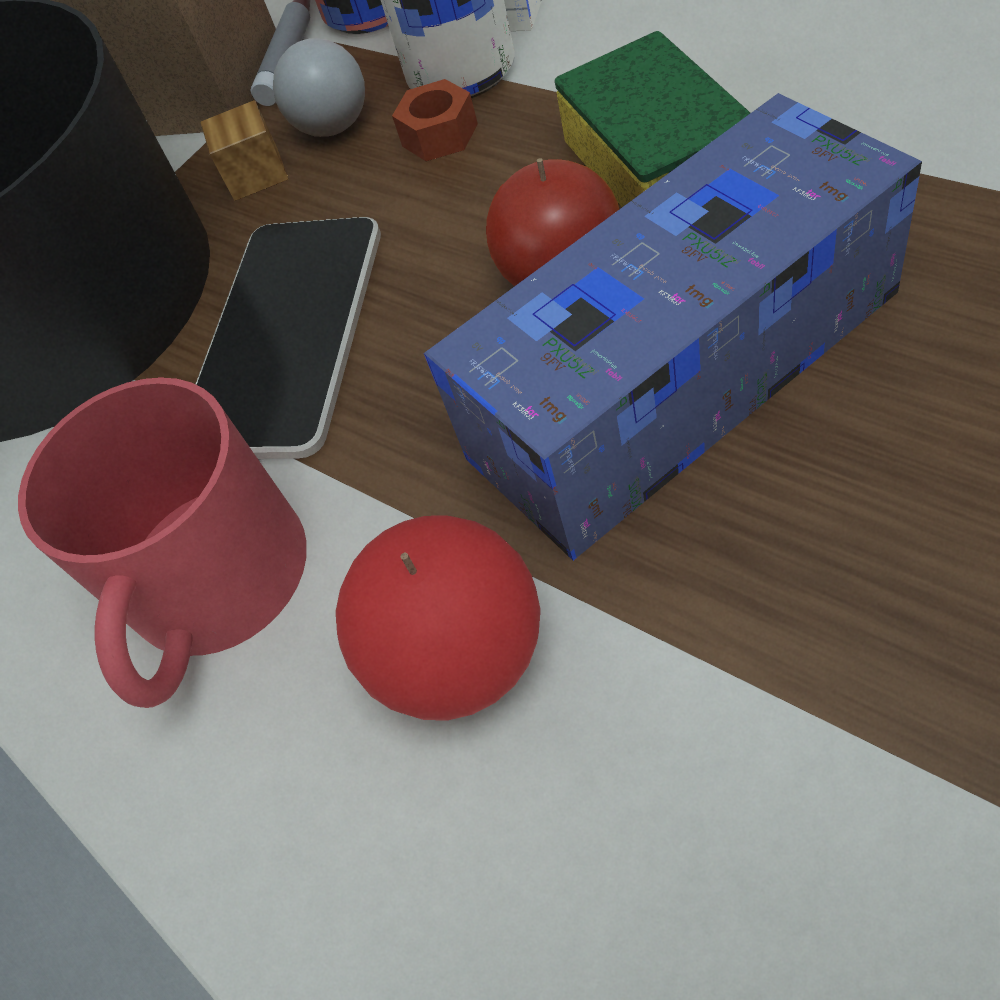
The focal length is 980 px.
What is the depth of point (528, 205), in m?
0.422
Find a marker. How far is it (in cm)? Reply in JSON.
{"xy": [278, 43], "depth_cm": 60.9}
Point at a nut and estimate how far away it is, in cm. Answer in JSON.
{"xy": [438, 129], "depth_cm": 52.7}
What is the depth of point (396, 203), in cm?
52.7
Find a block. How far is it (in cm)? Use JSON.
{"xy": [243, 150], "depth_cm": 53.5}
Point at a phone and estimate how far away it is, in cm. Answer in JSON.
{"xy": [290, 332], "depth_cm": 47.7}
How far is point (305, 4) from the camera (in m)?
0.638
